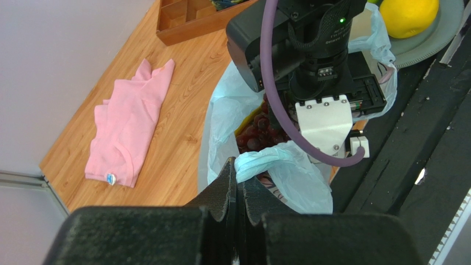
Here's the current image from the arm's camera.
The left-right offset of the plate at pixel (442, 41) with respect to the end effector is 32.2cm right.
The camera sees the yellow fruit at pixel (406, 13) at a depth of 35.1cm.
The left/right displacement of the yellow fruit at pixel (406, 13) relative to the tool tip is 24.8cm right.
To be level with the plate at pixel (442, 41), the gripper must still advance 27.6cm.
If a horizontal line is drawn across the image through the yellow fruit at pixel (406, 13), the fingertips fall below it.
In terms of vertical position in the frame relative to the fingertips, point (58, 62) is further up.
